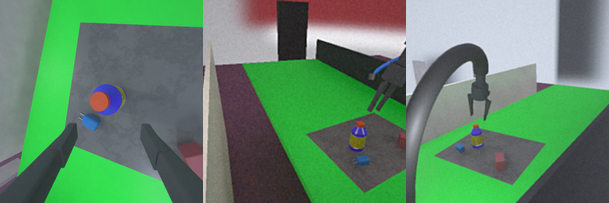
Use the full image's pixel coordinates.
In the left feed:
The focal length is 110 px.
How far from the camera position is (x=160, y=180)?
0.828ft

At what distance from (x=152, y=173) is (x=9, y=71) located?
670 millimetres

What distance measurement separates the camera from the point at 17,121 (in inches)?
24.70

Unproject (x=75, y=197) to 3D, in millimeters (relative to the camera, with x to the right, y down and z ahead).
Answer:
(-82, 306, 347)

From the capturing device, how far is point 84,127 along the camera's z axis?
31.1 cm

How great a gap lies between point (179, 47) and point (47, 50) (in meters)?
0.347

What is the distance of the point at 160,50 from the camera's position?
0.228 m

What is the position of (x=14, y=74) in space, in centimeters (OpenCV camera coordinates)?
(-40.8, -13.0, 52.5)

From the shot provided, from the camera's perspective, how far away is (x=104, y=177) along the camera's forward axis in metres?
0.305

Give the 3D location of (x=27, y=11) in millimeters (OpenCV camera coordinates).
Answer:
(-319, -388, 479)

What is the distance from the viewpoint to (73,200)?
35.1 centimetres

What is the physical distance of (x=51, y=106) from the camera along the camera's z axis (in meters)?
0.345

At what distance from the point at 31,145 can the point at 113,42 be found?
0.426 metres

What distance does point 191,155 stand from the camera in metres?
0.191

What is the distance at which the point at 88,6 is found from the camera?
10.81 inches
